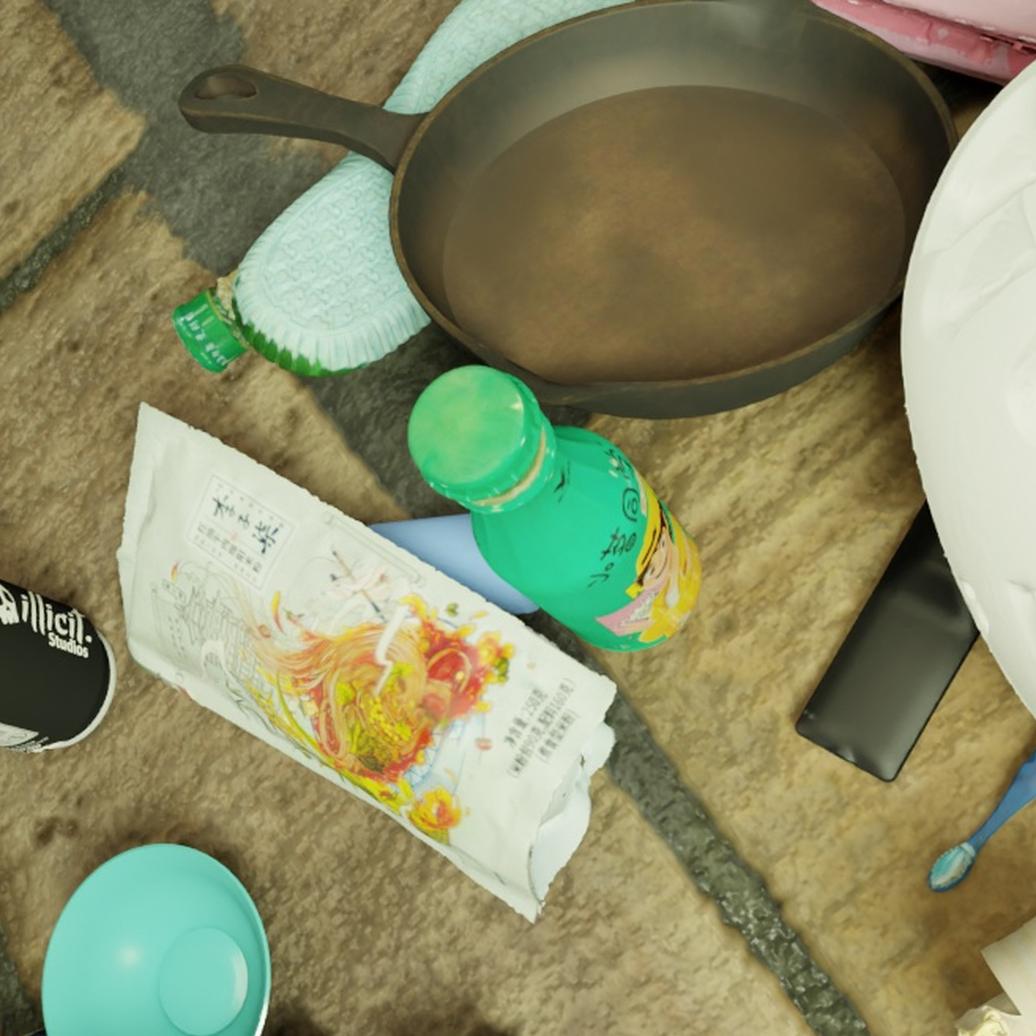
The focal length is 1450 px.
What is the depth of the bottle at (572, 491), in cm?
56.5
